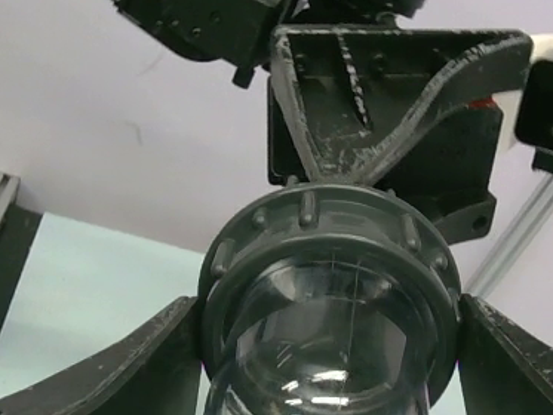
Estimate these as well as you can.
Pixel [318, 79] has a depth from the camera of 21.8cm.
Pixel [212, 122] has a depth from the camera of 77.9cm.
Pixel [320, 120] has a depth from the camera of 19.3cm.
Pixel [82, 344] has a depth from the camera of 60.1cm.
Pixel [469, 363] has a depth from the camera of 12.7cm.
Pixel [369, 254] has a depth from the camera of 12.5cm.
